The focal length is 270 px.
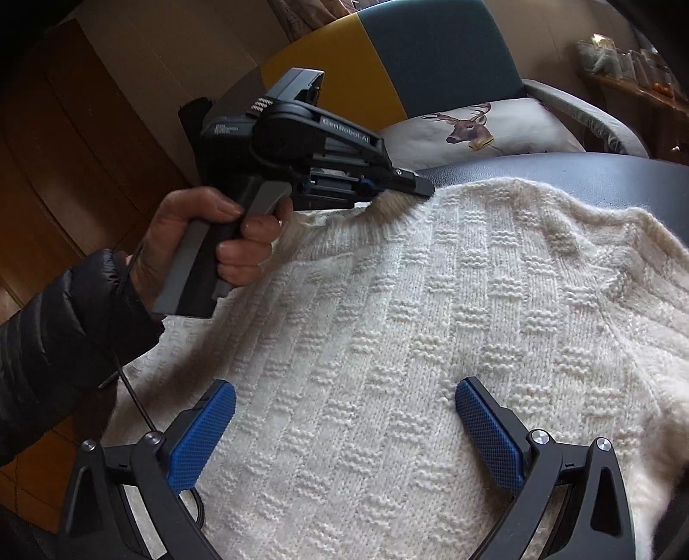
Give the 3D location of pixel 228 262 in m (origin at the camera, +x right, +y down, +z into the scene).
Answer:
(-0.067, -0.022, 0.146)

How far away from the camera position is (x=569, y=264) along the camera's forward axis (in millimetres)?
105

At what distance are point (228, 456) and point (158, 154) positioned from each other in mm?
1751

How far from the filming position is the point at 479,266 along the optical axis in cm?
13.6

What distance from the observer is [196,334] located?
23.1cm

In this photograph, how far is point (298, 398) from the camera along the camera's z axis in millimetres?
139

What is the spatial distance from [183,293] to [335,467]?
0.125m

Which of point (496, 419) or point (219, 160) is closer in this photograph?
point (496, 419)

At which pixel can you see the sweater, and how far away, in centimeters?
(431, 328), 12.9 centimeters

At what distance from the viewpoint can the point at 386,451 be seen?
0.100 meters

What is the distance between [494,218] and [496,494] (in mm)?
158

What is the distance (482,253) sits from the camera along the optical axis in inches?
5.49

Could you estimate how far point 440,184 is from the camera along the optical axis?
0.757ft

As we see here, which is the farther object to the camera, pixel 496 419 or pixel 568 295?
pixel 568 295

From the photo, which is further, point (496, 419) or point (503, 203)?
point (503, 203)

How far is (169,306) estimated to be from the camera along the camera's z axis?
133 millimetres

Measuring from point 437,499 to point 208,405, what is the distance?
96 mm

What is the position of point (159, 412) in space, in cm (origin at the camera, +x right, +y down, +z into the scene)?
(-16.9, 10.4, 18.7)
